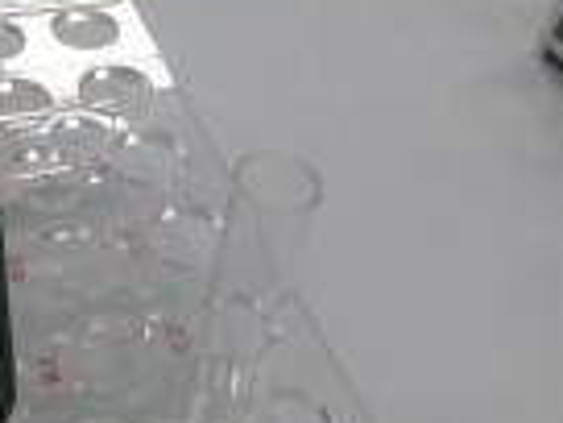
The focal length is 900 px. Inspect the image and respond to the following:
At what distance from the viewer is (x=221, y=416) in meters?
0.156

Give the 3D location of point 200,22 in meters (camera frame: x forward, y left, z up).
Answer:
(0.362, 0.033, 0.075)

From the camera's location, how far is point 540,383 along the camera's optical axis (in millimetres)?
265

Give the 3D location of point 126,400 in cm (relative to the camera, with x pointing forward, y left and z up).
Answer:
(15.5, 2.7, -3.3)

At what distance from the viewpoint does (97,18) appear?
0.758ft

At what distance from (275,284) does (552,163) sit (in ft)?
0.695

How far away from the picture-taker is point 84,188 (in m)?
0.190

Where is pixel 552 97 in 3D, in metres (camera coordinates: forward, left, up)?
(0.371, -0.109, 0.046)

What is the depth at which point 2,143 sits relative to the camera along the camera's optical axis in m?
0.195

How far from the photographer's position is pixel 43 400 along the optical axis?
152mm

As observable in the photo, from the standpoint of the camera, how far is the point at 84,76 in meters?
0.215

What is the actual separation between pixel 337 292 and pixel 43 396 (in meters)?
0.136

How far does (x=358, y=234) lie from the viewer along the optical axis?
0.966 feet

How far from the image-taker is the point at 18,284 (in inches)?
6.69
